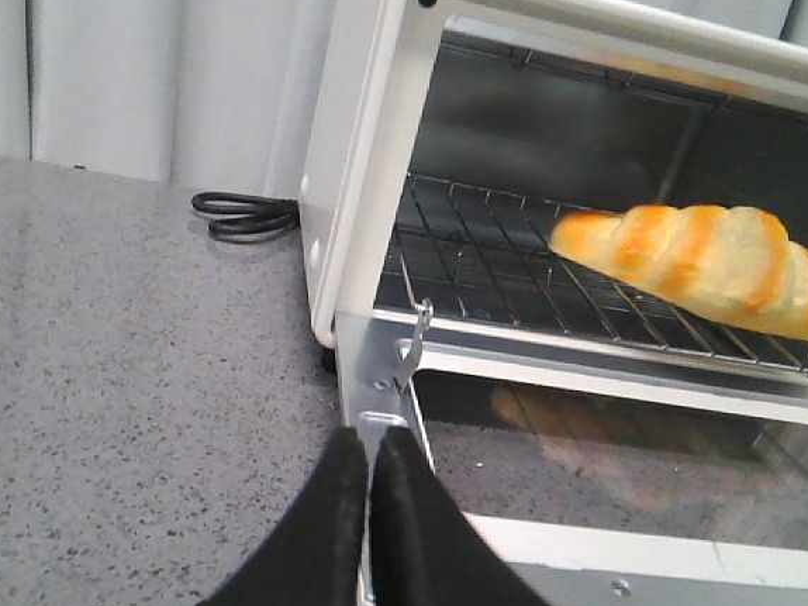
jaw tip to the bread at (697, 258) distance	26.2 cm
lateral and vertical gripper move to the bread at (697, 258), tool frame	right 15.4 cm; down 3.3 cm
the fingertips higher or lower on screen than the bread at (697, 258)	lower
